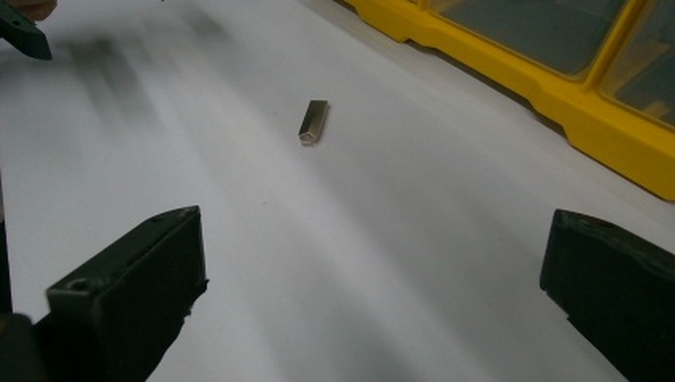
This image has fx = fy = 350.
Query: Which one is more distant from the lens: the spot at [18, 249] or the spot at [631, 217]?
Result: the spot at [18, 249]
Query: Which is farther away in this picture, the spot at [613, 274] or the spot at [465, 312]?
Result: the spot at [465, 312]
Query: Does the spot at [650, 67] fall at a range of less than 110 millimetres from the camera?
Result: no
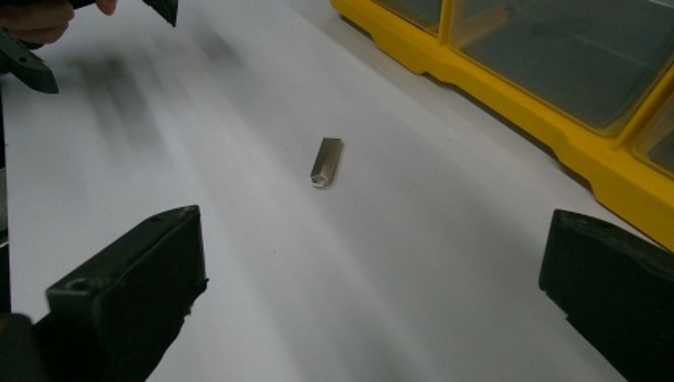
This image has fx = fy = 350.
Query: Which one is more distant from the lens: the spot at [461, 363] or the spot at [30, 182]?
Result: the spot at [30, 182]
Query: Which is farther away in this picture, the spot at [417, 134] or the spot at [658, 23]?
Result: the spot at [417, 134]
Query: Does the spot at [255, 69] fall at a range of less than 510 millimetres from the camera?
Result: yes
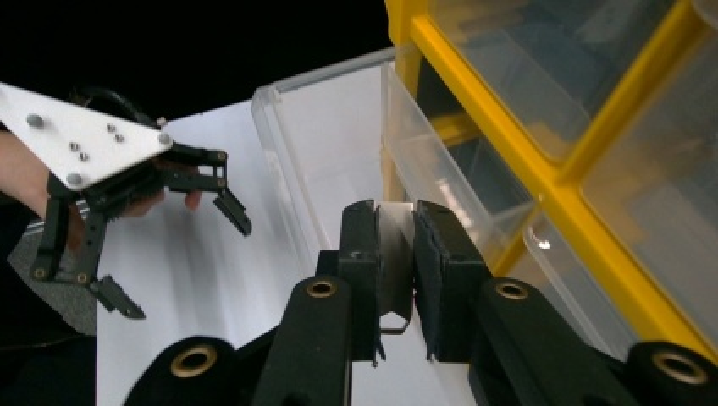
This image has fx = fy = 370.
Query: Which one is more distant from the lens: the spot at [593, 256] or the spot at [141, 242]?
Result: the spot at [141, 242]
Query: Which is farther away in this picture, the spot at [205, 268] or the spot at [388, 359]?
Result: the spot at [205, 268]
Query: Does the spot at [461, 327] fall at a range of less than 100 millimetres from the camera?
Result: yes
